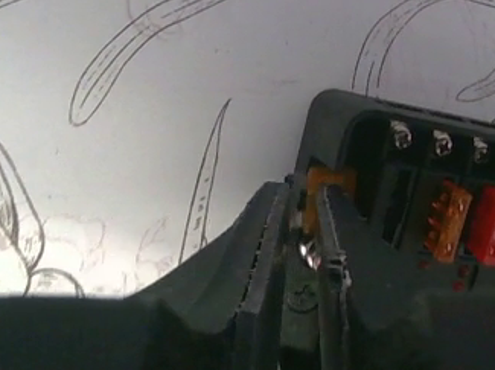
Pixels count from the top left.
Question: How far is the small orange fuse at pixel <450, 209> from my fingertips? Don't use digits.
Answer: forty-one millimetres

